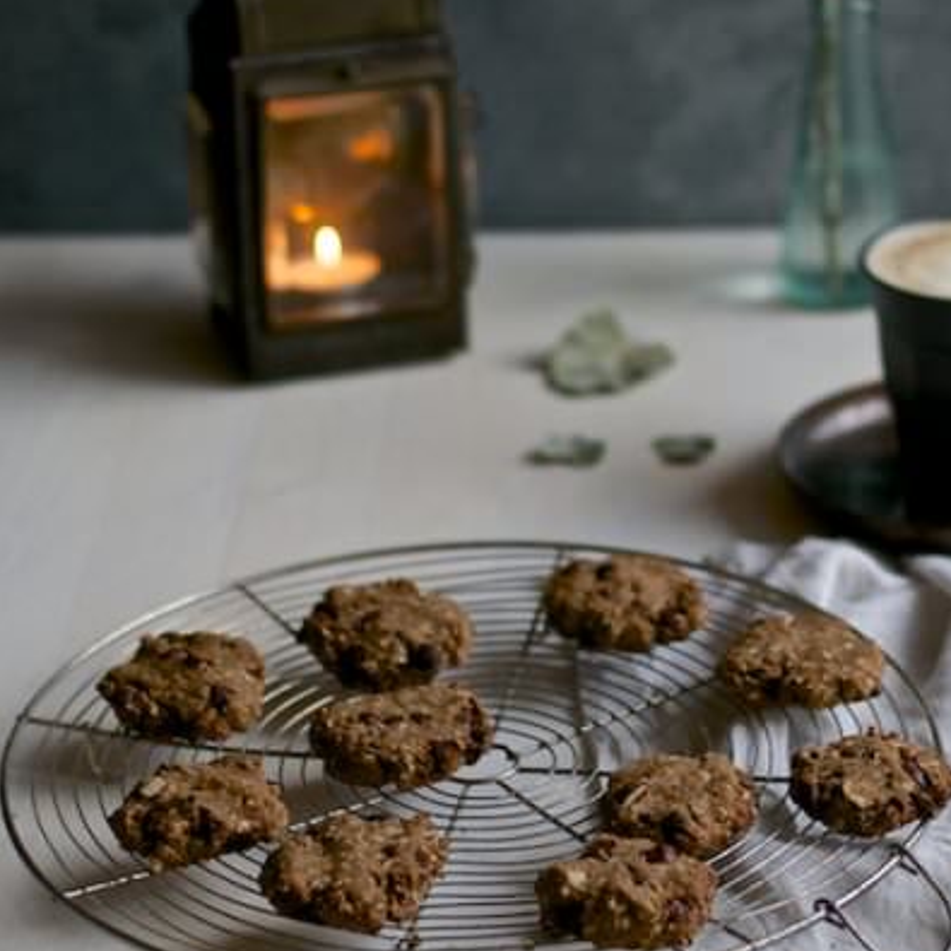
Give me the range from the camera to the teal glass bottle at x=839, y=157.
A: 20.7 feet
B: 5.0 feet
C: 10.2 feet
B
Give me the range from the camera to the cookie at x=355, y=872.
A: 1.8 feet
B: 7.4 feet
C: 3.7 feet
C
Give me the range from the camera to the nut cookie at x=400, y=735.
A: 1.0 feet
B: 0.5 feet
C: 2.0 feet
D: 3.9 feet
D
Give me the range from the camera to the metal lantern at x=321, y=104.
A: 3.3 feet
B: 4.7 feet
B
